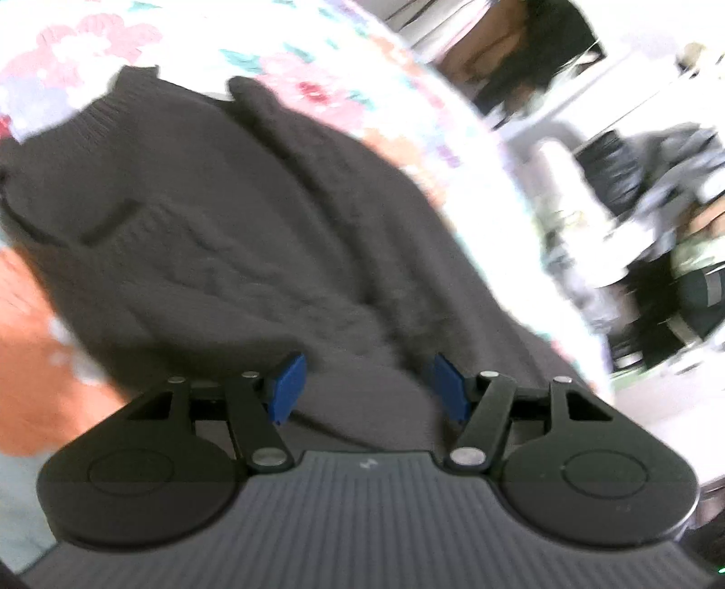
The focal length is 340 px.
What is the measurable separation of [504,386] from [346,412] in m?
0.139

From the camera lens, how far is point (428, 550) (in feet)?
0.125

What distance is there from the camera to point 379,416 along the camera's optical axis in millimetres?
217

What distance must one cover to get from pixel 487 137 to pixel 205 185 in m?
0.779

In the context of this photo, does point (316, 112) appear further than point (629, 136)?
No

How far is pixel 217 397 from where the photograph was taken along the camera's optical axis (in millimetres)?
86

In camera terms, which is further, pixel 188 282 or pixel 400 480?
pixel 188 282

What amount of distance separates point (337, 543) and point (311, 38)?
60.6 cm

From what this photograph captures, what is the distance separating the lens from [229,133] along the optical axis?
0.765 ft

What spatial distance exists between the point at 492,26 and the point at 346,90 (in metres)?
0.896

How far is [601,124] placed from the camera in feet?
3.825

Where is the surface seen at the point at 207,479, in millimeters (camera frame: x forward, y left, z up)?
(50, 30, -37)

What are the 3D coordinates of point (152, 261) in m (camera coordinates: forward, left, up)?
(0.167, 0.124, 0.011)

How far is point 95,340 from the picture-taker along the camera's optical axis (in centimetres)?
12.9

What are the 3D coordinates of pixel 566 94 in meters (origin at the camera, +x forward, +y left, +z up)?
(1.156, -0.903, 0.841)

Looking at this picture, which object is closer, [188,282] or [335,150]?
[188,282]

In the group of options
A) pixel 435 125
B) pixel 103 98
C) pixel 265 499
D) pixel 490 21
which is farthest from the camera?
pixel 490 21

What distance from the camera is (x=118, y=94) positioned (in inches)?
7.15

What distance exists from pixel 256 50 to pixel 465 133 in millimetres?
481

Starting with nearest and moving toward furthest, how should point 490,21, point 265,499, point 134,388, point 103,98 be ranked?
point 265,499 → point 134,388 → point 103,98 → point 490,21

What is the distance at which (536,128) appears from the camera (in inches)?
51.72

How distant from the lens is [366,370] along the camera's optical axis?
0.747 ft

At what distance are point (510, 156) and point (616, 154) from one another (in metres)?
0.593
